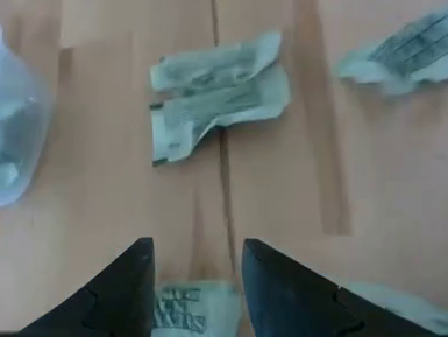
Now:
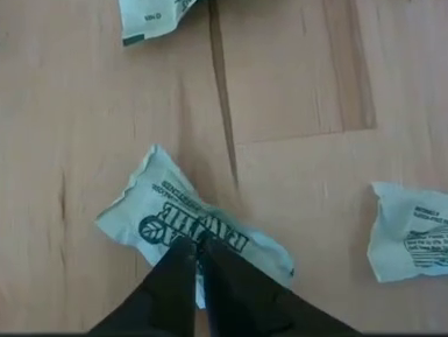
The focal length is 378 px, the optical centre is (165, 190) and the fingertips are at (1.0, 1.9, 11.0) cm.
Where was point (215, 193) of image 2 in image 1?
[219, 282]
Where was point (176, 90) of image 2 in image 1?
[192, 199]
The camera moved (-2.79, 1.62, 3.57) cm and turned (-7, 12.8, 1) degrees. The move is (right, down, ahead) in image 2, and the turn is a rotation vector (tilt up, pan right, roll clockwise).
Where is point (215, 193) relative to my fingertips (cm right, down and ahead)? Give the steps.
Same point in image 1: (219, 282)
Lens distortion: small
Without the rotation = (219, 282) rotated by (7, -12.8, -1) degrees = (135, 233)
Disparity in x = 135 − 215 = -80 px
Pixels from centre = 135 − 165 = -30 px
Depth = (focal length × move right − pixels from centre × move ahead) / disparity = (378 × (-2.79) − (-30) × 3.57) / (-80) = (-1054.62 − (-107.1)) / (-80) = -947.52 / (-80) = 11.8 cm
Right of the camera = (x − centre x) × depth / focal length = (215 − 165) × 11.8 / 378 = 1.6 cm
Down from the camera = (y − centre y) × depth / focal length = (193 − 190) × 11.8 / 378 = 0.1 cm
Offset = (right, down, depth) − fingertips = (1.6, 0.1, 11.8) − (1.0, 1.9, 11.0) = (0.6, -1.8, 0.8) cm
Between the fingers? maybe
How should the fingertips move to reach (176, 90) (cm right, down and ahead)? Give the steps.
Same point in image 1: (192, 199)
Lens distortion: small
Without the rotation = (192, 199) rotated by (7, -12.8, -1) degrees = (107, 153)
Disparity in x = 107 − 176 = -69 px
Pixels from centre = 107 − 165 = -58 px
Depth = (focal length × move right − pixels from centre × move ahead) / disparity = (378 × (-2.79) − (-58) × 3.57) / (-69) = (-1054.62 − (-207.06)) / (-69) = -847.56 / (-69) = 12.3 cm
Right of the camera = (x − centre x) × depth / focal length = (176 − 165) × 12.3 / 378 = 0.4 cm
Down from the camera = (y − centre y) × depth / focal length = (90 − 190) × 12.3 / 378 = -3.3 cm
Offset = (right, down, depth) − fingertips = (0.4, -3.3, 12.3) − (1.0, 1.9, 11.0) = (-0.6, -5.2, 1.3) cm
Between the fingers? no
